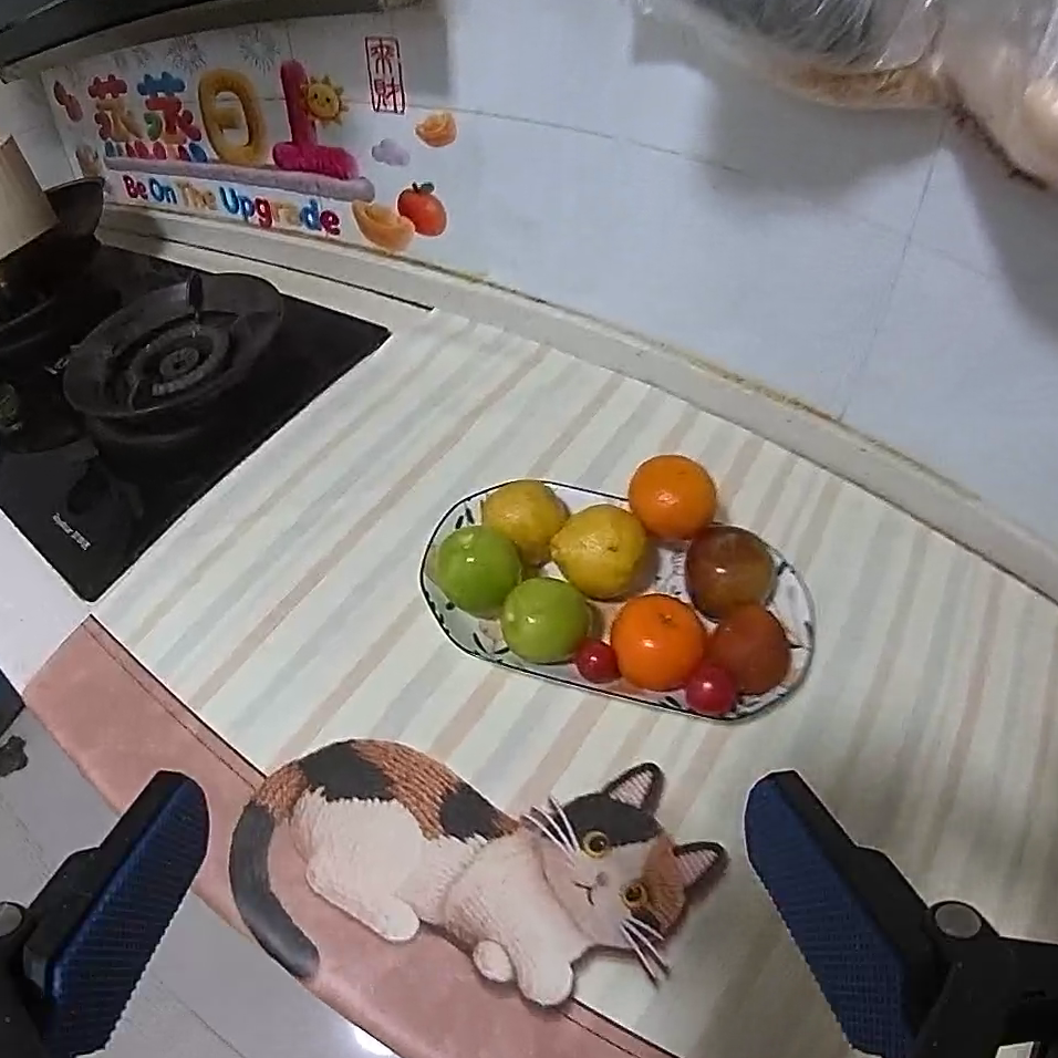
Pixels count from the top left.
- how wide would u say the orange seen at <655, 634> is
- 6.0 cm
